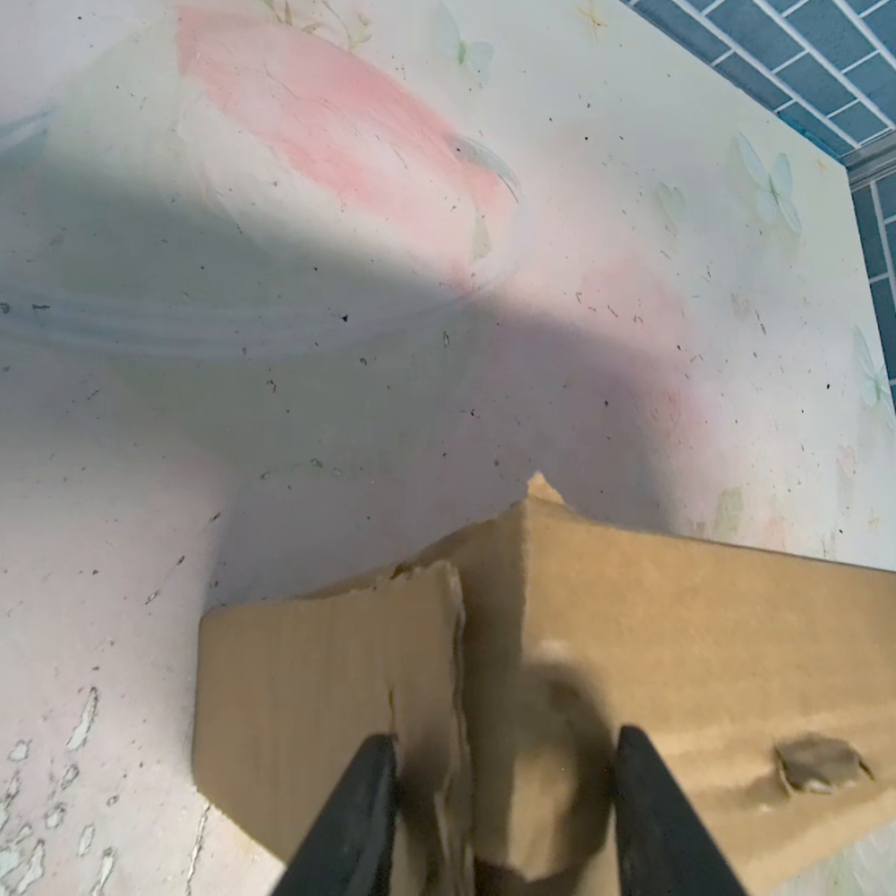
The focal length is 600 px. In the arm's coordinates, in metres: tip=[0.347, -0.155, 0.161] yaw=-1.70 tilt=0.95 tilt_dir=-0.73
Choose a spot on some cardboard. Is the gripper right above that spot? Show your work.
Cardboard: pixel (822, 688)
Where the gripper would land: (491, 758)
Error right in the picture ~ 0.087 m
Error up in the picture ~ 0.002 m
Picture right, in the arm's axes = (cos(yaw), sin(yaw)) = (cos(-1.70), sin(-1.70)) = (-0.129, -0.992)
Picture up, in the arm's axes = (-sin(yaw), cos(yaw)) = (0.992, -0.129)
Move = error right * picture right + error up * picture up = 0.087 * (-0.129, -0.992) + 0.002 * (0.992, -0.129) = (-0.009, -0.087) m
Target = tip + move = (0.347, -0.155) + (-0.009, -0.087) = (0.338, -0.242) m
Length of the move = sqrt((-0.009)**2 + (-0.087)**2) = 0.087 m
Lined up (within 0.02 m)? 0.087 >= 0.02, so no
